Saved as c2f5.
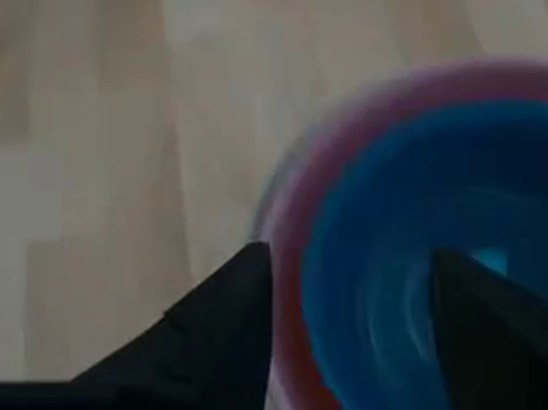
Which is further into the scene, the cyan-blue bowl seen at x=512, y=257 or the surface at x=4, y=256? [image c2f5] The surface at x=4, y=256, I'd say.
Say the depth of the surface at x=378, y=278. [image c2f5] Roughly 8 inches.
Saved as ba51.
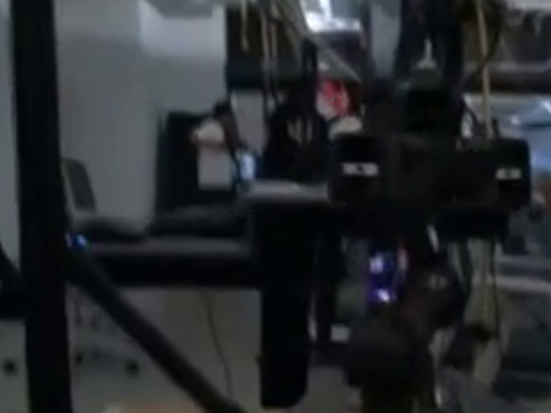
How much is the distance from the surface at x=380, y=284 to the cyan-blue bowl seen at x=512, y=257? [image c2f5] 2 inches
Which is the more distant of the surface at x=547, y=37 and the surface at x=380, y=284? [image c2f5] It would be the surface at x=547, y=37.
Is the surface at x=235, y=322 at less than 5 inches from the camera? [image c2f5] yes
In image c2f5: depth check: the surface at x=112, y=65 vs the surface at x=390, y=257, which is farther The farther one is the surface at x=112, y=65.
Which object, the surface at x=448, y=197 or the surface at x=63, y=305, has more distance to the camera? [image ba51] It's the surface at x=63, y=305.
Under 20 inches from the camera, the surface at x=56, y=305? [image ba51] no
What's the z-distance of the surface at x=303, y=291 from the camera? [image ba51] Looks like 44 inches.
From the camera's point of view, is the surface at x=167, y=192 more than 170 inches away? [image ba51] yes
